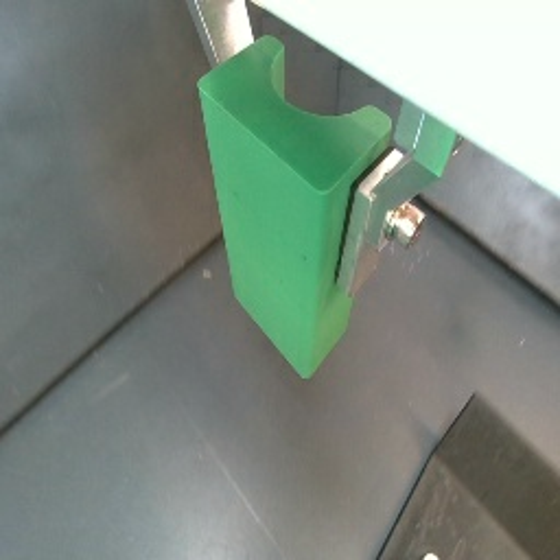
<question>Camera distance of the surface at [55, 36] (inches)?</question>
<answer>8.8in</answer>
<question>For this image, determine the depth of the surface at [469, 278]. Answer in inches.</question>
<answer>11.5in</answer>
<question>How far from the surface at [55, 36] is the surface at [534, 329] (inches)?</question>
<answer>15.2in</answer>
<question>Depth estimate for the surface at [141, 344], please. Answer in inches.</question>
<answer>10.2in</answer>
